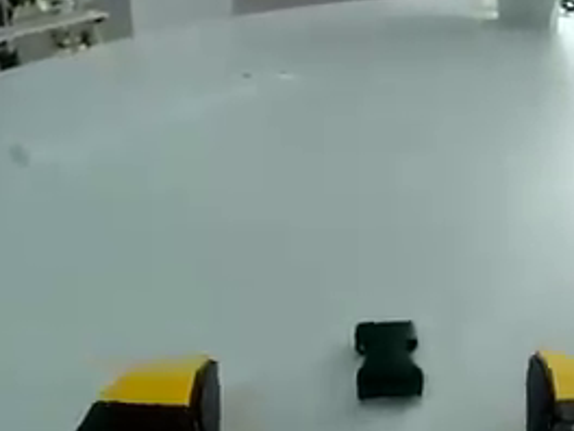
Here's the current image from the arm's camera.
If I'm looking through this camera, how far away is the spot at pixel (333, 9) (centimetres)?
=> 100.1 cm
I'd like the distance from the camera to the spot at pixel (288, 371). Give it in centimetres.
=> 14.9 cm
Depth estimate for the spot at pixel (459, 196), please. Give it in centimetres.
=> 23.2 cm
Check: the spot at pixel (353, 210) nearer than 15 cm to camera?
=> No
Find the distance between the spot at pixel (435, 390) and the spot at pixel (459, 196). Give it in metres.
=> 0.127 m
